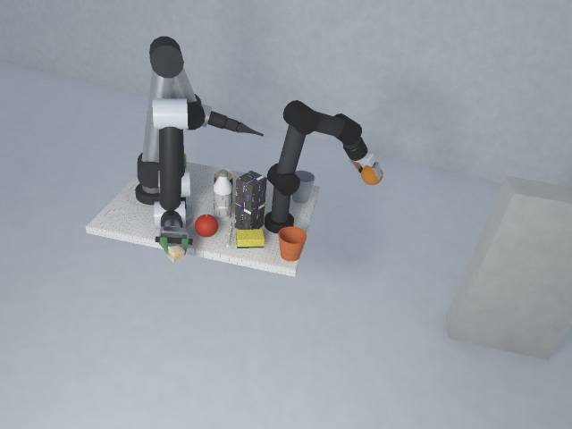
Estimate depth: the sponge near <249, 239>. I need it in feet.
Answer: 4.7 ft.
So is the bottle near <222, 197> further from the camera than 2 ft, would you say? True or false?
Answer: True.
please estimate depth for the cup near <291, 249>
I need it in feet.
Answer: 4.5 ft.
